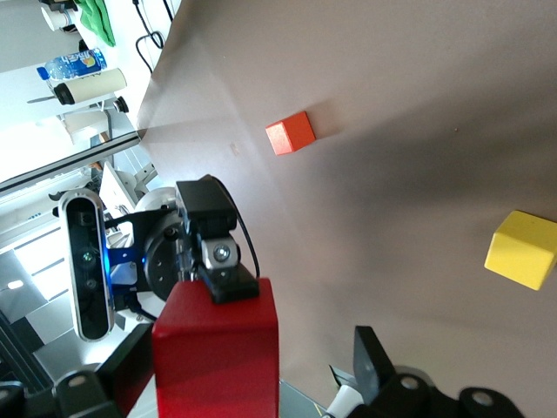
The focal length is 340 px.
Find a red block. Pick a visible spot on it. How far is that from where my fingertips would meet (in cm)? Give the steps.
Where the fingertips would meet: at (258, 333), depth ≈ 16.4 cm
Red block: at (215, 352), depth ≈ 13.7 cm
Ahead = object depth - fingertip depth = 13.7 - 16.4 = -2.7 cm
Right of the fingertips ≈ -1.6 cm
Down from the fingertips ≈ -0.2 cm
Total distance = √(ahead² + right² + down²) = √((-2.7)² + (-1.6)² + (-0.2)²) = 3.1 cm
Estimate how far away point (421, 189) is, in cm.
42.2
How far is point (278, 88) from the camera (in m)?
0.538
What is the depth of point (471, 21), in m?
0.298
